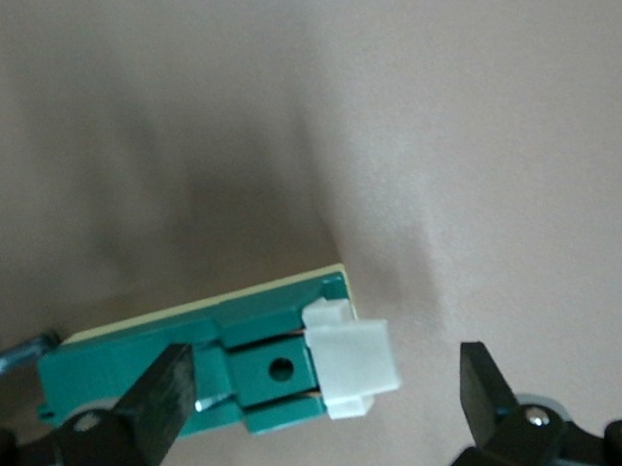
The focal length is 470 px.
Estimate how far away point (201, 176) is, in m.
0.20
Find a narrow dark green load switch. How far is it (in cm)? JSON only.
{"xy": [287, 356], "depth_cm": 16.1}
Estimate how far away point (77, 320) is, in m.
0.20
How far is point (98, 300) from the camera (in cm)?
20.0
